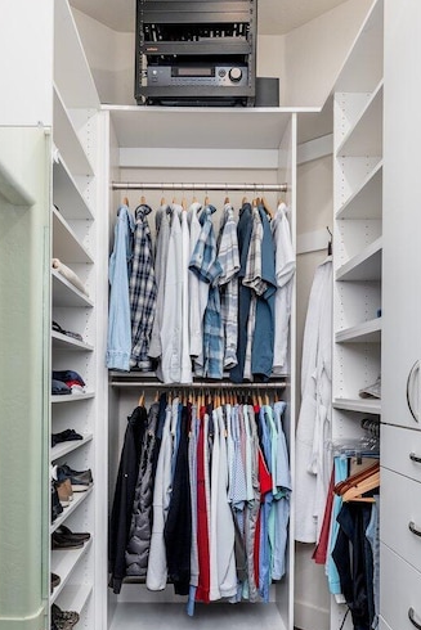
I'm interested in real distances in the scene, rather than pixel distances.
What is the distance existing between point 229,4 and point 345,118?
63 centimetres

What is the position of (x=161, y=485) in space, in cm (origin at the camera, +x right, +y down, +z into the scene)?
(-20, 71, 260)

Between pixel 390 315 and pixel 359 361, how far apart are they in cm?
86

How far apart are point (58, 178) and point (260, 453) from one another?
1333 mm

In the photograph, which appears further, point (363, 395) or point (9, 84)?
point (363, 395)

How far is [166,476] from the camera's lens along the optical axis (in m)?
2.61

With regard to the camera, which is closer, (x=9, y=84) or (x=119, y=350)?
(x=9, y=84)

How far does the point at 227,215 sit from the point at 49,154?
1066 millimetres

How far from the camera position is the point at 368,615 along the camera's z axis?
2.12 meters

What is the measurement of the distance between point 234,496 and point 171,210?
1245mm

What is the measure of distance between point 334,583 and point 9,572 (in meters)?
1.16

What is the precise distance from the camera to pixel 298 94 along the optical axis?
319cm

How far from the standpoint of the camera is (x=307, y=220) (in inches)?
124

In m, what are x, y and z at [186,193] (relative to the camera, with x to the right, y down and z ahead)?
(-0.12, -0.57, 3.15)

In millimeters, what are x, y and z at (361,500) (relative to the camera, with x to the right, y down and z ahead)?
(516, 641, 2170)

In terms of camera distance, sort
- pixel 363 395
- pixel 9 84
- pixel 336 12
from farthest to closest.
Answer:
1. pixel 336 12
2. pixel 363 395
3. pixel 9 84

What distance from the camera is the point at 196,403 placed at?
2.86 metres

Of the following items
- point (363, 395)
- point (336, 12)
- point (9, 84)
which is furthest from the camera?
point (336, 12)

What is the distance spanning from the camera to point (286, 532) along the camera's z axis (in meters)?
2.64

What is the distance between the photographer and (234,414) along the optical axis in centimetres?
268

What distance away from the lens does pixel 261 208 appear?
2.85 metres

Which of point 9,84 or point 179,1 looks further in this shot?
point 179,1

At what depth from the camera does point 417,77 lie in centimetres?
171
